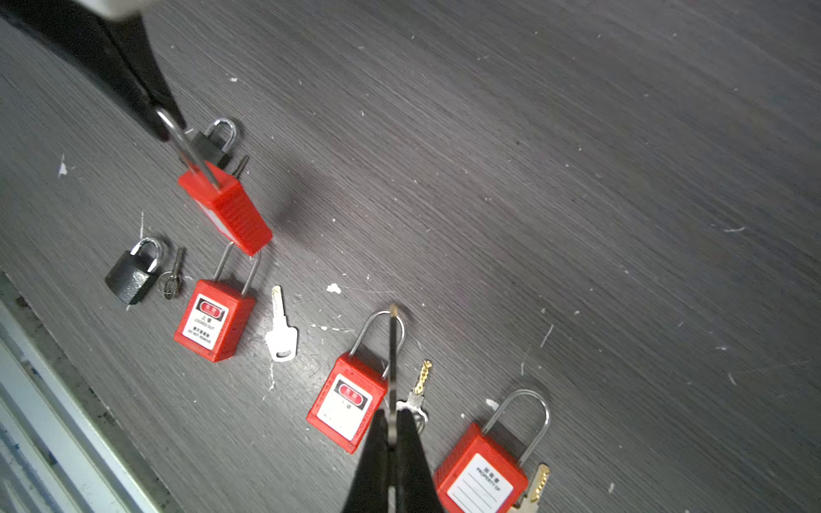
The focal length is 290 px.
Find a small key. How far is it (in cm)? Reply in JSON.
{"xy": [280, 339], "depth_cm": 21.9}
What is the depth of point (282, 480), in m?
0.21
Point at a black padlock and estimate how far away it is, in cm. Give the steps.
Position in the image: (132, 275)
Endpoints: (121, 256), (155, 281)
Apparent size = sqrt((155 - 121)^2 + (281 - 256)^2) = 42 px
Real size: about 3.3 cm
Depth = focal length * real size / apparent size = 290 * 3.3 / 42 = 22.8 cm
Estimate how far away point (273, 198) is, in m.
0.23
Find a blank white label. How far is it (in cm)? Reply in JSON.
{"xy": [480, 490], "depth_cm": 17.3}
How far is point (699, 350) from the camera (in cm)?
18.4
